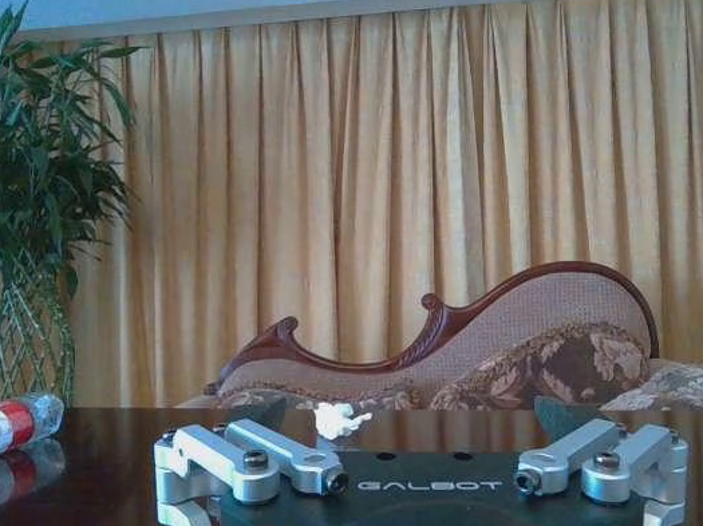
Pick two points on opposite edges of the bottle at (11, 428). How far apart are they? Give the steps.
Physical span ≈ 5.8 cm
Edge pixels: (4, 402), (17, 447)
Span in pixels = sqrt((17 - 4)^2 + (447 - 402)^2) = 47 px
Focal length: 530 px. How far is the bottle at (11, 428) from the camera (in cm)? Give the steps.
Distance = focal length * physical span / span in pixels = 530 * 5.8 / 47 = 65.4 cm
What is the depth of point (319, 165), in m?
2.594
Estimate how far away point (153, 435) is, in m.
0.712
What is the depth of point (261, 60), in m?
2.648
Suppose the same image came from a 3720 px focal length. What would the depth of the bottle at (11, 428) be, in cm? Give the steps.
Distance = focal length * physical span / span in pixels = 3720 * 5.8 / 47 = 459.1 cm
